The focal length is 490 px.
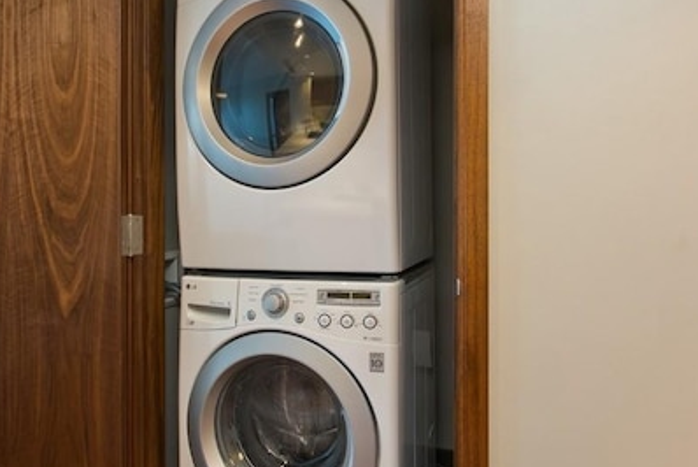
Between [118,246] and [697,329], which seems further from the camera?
[118,246]

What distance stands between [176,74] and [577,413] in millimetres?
1313

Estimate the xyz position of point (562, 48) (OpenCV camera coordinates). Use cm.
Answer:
(42, -37, 100)

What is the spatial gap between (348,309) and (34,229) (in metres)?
0.84

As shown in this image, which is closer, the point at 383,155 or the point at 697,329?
the point at 697,329

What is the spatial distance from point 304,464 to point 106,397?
57cm

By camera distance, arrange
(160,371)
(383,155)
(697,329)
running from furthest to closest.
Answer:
(160,371)
(383,155)
(697,329)

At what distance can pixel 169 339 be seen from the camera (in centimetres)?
156

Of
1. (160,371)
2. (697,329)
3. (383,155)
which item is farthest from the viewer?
(160,371)

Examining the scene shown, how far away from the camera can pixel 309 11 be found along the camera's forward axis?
49.9 inches

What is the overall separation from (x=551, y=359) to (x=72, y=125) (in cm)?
127

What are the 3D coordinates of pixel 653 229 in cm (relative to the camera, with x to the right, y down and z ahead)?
(58, -1, 97)

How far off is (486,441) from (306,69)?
3.37ft

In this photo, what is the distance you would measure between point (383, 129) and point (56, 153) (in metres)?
0.85

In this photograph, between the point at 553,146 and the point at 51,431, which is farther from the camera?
the point at 51,431

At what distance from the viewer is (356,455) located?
1.23 meters

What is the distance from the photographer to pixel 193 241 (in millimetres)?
1383

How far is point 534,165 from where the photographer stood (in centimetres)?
102

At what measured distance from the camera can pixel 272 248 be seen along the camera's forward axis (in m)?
1.31

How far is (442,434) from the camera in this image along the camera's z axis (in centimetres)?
226

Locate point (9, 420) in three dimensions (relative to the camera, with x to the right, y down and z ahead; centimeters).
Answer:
(-89, 49, 126)

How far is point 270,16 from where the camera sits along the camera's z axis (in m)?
1.33

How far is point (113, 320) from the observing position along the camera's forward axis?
1.27 m
